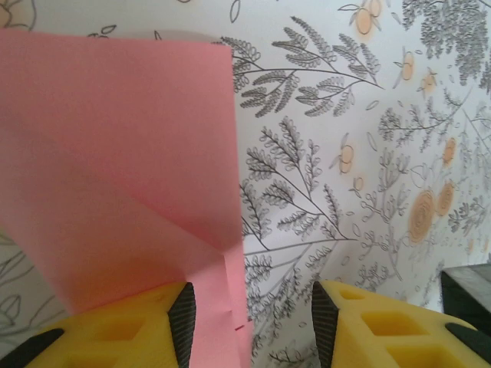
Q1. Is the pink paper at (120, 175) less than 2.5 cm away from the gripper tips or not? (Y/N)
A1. N

